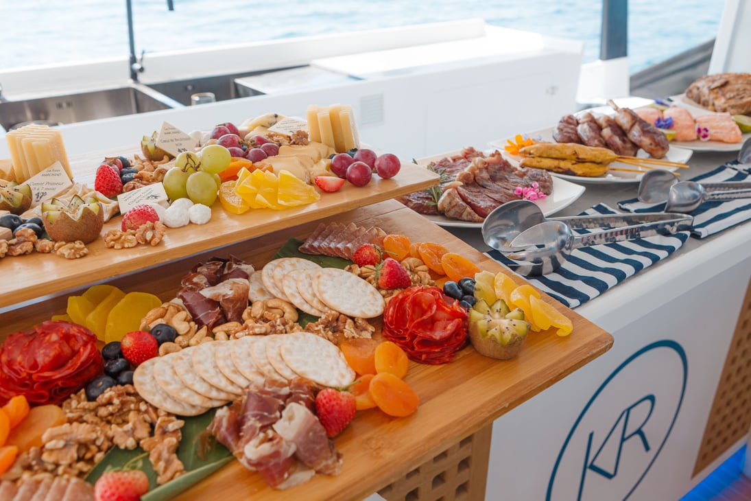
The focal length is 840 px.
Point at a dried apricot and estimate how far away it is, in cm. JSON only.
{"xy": [394, 395], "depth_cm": 67.7}
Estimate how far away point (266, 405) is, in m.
0.653
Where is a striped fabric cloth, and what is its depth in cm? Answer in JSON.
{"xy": [600, 265], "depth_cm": 92.6}
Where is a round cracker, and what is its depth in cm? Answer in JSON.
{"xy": [158, 392], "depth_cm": 68.4}
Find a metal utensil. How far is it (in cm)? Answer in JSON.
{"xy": [533, 216], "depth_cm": 95.0}
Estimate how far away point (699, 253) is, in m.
0.963
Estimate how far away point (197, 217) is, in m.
0.786
